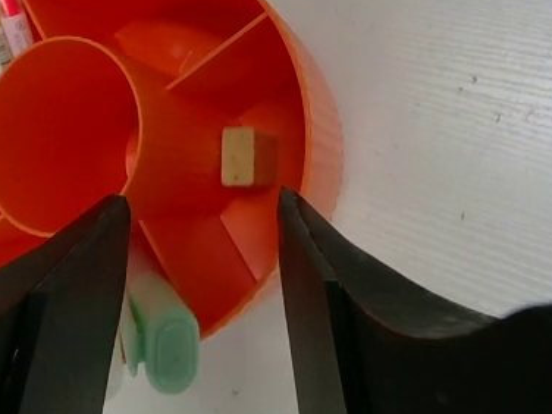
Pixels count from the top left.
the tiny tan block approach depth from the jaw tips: 52 millimeters
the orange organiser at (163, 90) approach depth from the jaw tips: 48 millimeters
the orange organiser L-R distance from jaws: 14 millimeters to the left
